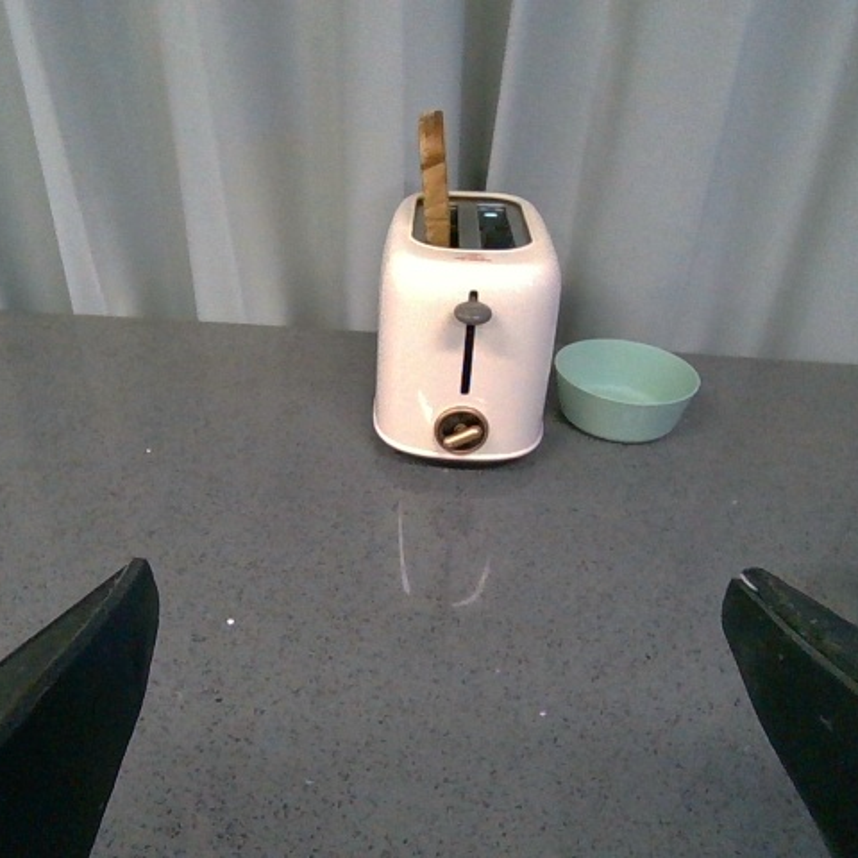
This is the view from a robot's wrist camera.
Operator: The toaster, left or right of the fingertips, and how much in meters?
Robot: Right by 0.055 meters.
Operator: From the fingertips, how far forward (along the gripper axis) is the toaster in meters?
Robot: About 0.364 meters.
